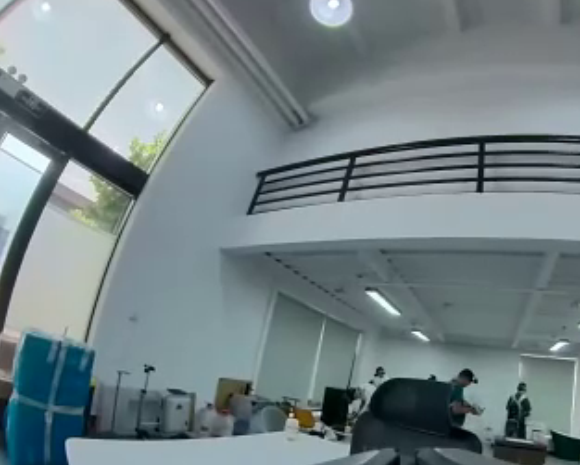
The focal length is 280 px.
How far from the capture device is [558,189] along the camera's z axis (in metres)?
1.778

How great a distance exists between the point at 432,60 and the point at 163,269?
13.670 ft

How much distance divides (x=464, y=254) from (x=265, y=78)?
3652 mm

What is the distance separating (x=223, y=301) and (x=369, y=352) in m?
3.502

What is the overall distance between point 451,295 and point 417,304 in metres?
0.715

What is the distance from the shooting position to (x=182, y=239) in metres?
3.525

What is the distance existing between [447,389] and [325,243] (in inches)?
87.49

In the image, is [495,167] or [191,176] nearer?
[495,167]

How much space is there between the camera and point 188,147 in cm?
368.5

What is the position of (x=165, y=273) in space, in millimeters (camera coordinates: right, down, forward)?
(-1419, 403, 3322)

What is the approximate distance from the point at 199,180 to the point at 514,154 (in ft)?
11.612

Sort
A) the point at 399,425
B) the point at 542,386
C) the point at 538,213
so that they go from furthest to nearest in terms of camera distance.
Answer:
the point at 542,386 → the point at 538,213 → the point at 399,425

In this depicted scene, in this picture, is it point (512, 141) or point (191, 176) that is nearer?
point (512, 141)

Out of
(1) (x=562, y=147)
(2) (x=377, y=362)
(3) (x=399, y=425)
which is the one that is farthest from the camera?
(2) (x=377, y=362)

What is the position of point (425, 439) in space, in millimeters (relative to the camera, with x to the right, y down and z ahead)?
(377, 633, 628)

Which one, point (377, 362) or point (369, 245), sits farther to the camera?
point (377, 362)

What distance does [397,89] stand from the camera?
3663 mm

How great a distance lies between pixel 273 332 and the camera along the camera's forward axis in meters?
4.384

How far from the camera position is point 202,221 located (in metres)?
3.753

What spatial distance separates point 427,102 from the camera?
335.1 centimetres

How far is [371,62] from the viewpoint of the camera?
3.864 m

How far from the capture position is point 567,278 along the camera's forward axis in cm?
209.8

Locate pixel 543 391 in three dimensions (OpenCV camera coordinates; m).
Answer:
(4.578, 2.801, 3.131)
